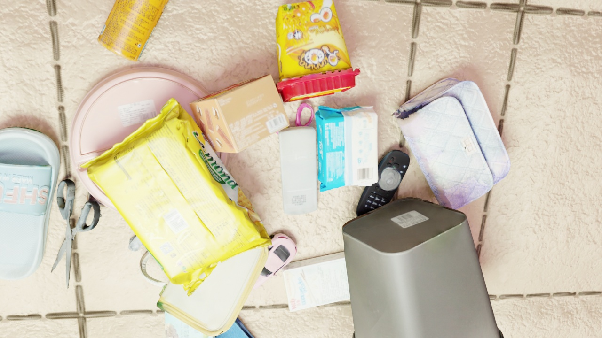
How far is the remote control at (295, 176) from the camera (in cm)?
69.5
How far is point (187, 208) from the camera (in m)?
0.562
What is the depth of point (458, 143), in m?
0.663
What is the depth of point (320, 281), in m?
0.750
